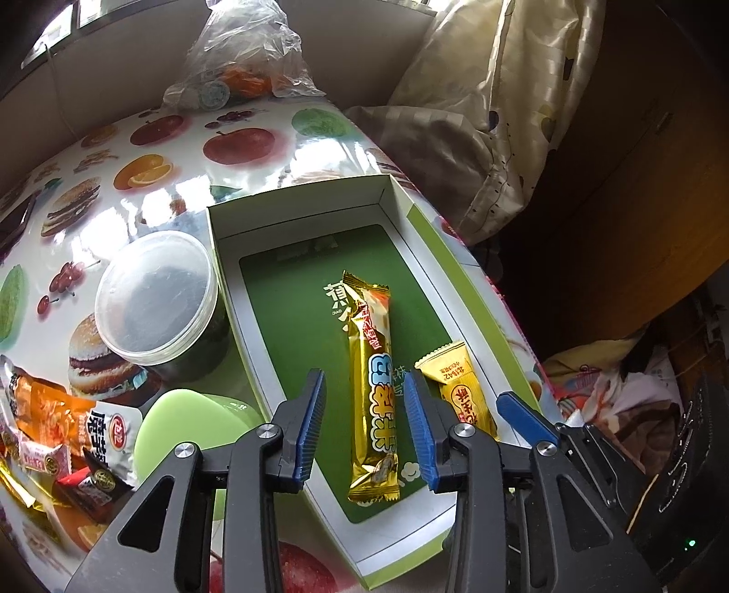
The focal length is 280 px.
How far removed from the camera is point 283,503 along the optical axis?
125mm

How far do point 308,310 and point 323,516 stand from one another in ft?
0.416

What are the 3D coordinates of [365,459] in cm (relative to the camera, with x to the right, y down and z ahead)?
(0.2, 7.7, 12.7)

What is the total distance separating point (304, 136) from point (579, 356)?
34.62 inches

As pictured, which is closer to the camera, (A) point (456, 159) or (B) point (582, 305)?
(A) point (456, 159)

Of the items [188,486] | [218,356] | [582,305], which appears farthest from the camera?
[582,305]

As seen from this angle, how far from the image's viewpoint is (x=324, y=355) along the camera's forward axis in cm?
16.8

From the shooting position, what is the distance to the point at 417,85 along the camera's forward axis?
0.459m

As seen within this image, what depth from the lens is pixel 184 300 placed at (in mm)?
106

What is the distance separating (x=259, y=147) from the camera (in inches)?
10.02

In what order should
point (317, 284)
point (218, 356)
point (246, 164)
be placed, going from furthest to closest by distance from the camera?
1. point (246, 164)
2. point (317, 284)
3. point (218, 356)

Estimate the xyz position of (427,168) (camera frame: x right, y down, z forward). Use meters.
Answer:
(0.126, -0.268, 0.486)

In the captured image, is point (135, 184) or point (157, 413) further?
point (135, 184)

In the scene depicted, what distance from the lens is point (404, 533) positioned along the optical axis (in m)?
0.127

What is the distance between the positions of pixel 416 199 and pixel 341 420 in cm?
21.5

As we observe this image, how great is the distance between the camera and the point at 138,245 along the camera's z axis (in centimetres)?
10.9

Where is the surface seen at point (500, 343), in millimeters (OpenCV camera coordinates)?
(90, 24, 168)

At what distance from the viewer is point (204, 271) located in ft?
0.372

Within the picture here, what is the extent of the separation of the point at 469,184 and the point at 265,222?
448 mm

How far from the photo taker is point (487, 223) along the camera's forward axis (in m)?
0.501

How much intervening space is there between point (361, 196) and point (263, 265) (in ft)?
0.330

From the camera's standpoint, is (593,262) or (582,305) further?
(582,305)

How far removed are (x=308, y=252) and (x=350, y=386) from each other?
0.326ft
